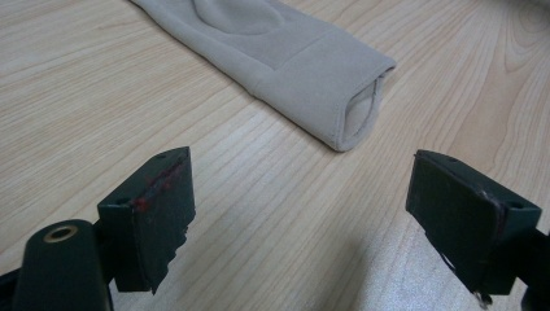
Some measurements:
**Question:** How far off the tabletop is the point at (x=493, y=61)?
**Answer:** It's 0.0 centimeters up.

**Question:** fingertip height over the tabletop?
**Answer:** I'd estimate 1.5 centimeters.

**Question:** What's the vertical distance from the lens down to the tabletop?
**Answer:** It's 11.1 centimeters up.

